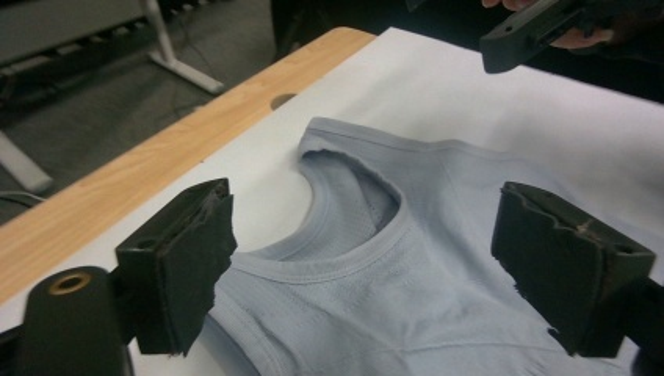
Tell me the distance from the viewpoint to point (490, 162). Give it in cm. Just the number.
34.5

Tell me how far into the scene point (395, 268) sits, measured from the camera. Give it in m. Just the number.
0.259

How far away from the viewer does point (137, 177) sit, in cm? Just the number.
34.7

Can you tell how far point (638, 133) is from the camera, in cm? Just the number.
38.4

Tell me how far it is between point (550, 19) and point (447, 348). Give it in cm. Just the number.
19.6

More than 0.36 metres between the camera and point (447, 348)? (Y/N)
N

